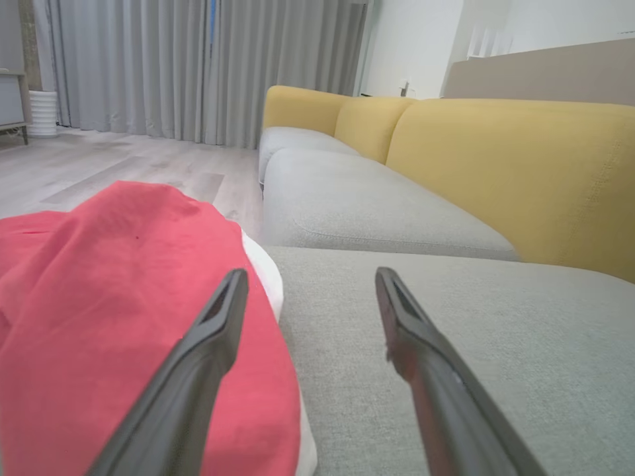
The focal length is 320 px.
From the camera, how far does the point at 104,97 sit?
3.10 meters

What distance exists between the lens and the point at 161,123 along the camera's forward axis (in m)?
3.30

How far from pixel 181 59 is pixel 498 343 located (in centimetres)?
367.0

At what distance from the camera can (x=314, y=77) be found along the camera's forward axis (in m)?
3.40

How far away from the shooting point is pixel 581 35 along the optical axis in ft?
4.34

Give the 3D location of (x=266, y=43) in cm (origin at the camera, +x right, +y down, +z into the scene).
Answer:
(-49.5, -189.9, 320.9)

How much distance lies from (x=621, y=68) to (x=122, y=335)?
4.429 ft

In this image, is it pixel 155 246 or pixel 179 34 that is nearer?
pixel 155 246

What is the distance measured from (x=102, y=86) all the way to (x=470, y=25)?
3.19m

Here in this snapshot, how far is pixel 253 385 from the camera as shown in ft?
0.55

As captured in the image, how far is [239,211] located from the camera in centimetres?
163.5

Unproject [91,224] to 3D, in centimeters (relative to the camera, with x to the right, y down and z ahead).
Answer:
(-11.0, -0.7, 15.3)

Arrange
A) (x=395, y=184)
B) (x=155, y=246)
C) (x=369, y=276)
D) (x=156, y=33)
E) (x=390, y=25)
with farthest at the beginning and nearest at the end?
(x=156, y=33), (x=390, y=25), (x=395, y=184), (x=369, y=276), (x=155, y=246)

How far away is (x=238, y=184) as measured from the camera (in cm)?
214.1

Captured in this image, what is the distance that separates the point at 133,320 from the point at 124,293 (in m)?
0.01

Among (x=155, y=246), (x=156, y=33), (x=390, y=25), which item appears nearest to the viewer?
(x=155, y=246)

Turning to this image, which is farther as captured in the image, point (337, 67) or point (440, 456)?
point (337, 67)

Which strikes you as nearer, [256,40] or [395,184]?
[395,184]

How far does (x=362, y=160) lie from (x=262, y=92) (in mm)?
2333

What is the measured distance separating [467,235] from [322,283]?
1.713 feet

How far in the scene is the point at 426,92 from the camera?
1.97m

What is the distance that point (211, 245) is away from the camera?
224 mm

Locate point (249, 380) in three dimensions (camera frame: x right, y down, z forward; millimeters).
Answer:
(-36, 76, 168)
